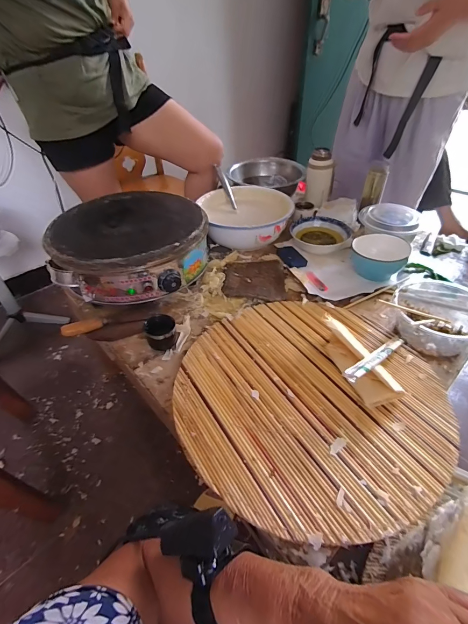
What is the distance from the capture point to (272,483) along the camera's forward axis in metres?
0.425

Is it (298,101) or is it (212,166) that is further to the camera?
(298,101)

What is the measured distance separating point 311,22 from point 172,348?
192.3 cm

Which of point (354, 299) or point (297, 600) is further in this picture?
point (354, 299)

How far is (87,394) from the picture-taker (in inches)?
44.83

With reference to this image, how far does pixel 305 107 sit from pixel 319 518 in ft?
6.893

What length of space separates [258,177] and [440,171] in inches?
30.40

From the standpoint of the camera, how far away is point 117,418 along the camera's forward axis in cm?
103.4

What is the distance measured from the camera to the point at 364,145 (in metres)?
1.042

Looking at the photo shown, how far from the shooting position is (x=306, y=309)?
696 mm

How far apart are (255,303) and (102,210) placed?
0.453 m

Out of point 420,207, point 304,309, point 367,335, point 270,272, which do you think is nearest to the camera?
point 367,335

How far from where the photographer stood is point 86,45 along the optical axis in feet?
2.591

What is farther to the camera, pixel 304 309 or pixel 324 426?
pixel 304 309

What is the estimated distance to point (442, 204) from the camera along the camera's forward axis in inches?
53.11

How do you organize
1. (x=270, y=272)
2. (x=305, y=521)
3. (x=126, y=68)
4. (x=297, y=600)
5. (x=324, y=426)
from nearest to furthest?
(x=297, y=600) → (x=305, y=521) → (x=324, y=426) → (x=270, y=272) → (x=126, y=68)

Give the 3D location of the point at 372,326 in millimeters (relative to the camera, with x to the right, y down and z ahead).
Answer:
(293, 31, 647)

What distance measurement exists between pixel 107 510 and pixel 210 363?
0.619m

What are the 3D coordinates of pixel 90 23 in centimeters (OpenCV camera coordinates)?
(-37.2, -74.4, 79.1)

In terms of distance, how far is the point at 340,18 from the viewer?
1.545 metres

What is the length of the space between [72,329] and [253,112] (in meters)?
2.195

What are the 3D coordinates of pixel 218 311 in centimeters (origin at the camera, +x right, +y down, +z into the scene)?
(-3.6, -0.1, 70.4)

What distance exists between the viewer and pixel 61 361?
1.278m
